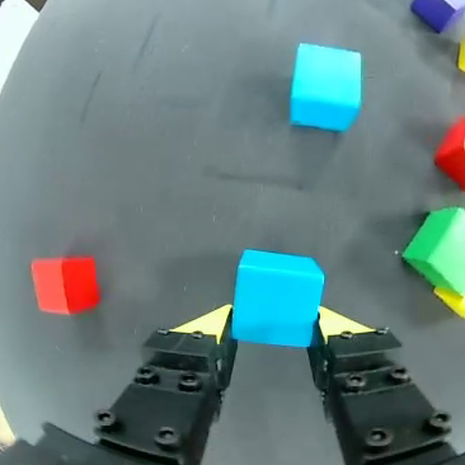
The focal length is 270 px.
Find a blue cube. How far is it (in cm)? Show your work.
Location: (280, 287)
Edge pixels: (235, 293), (320, 305)
Apparent size = √((320 − 235)² + (305 − 293)²) = 86 px
Actual size ≈ 3.0 cm
Distance = focal length × actual size ÷ apparent size = 270 × 3.0 ÷ 86 = 9.4 cm
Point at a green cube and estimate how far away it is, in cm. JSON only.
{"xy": [450, 249], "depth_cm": 9.8}
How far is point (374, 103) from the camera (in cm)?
13.5
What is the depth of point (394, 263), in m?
0.128
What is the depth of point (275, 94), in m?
0.137
